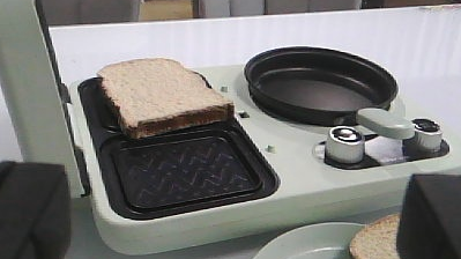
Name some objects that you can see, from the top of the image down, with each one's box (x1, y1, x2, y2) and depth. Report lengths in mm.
1. black frying pan: [244, 46, 397, 126], 646 mm
2. bread slice: [98, 58, 233, 139], 543 mm

